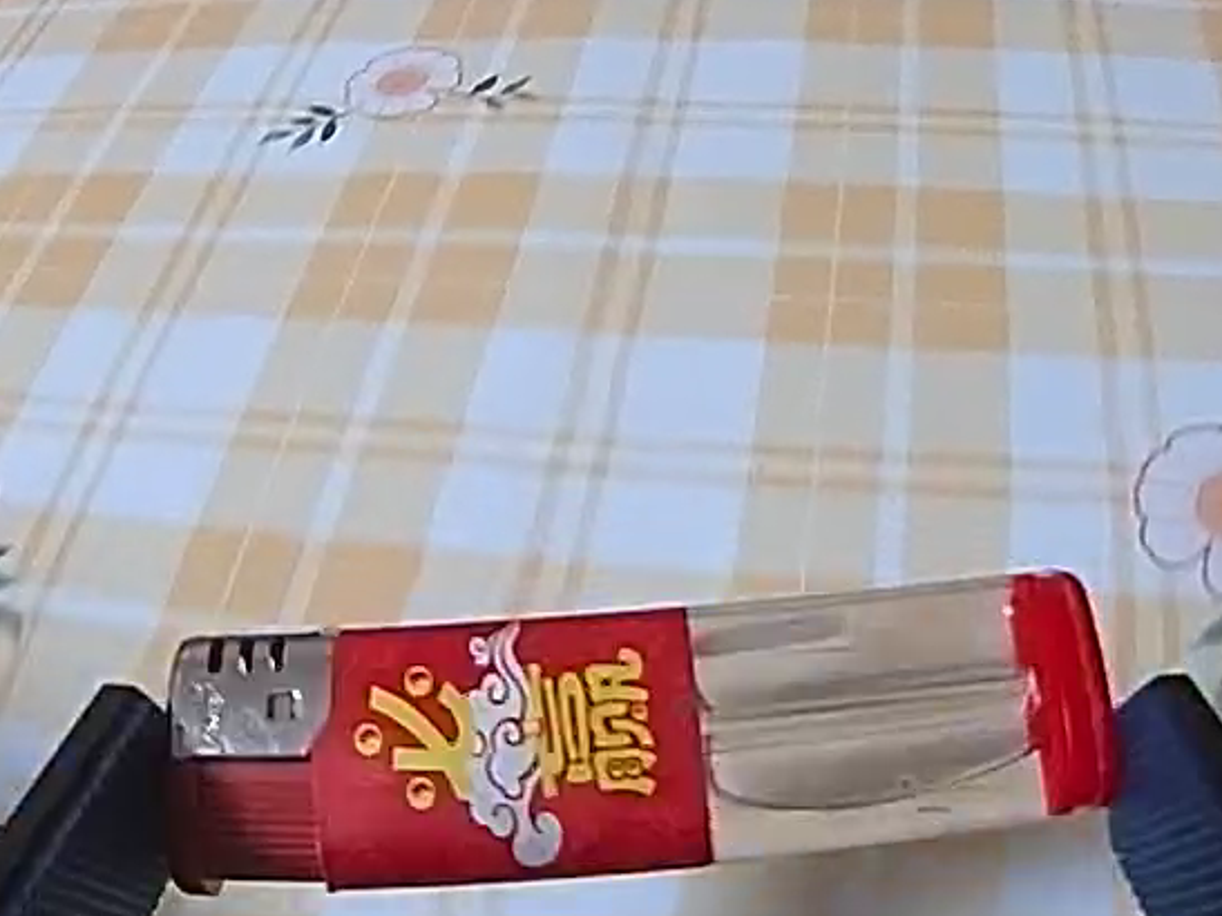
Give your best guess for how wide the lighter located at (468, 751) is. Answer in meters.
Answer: Probably around 0.022 m.
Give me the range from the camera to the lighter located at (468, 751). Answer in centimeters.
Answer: Looks like 11.1 cm.
